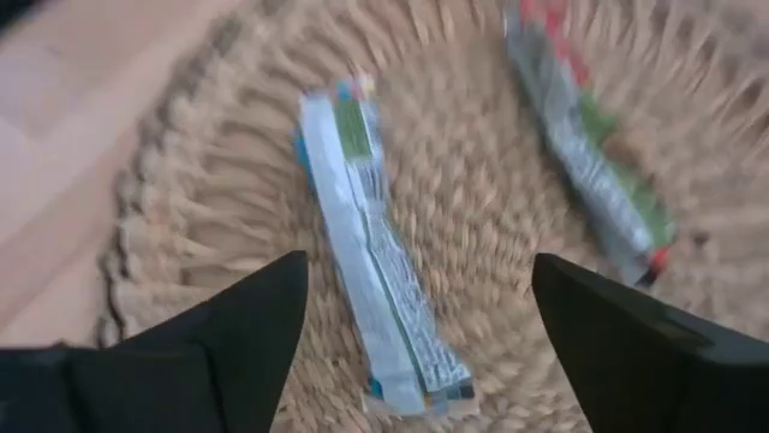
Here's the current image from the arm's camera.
**Quick check: fingertips to the red-green bar @ <588, 161>, along the approach axis, how far?
a: 6.7 cm
b: 3.4 cm**
a

**Say the move that gets the fingers lined up with the red-green bar @ <588, 161>.
a: left 7.8 cm, up 1.9 cm
b: right 7.8 cm, up 1.9 cm**
b

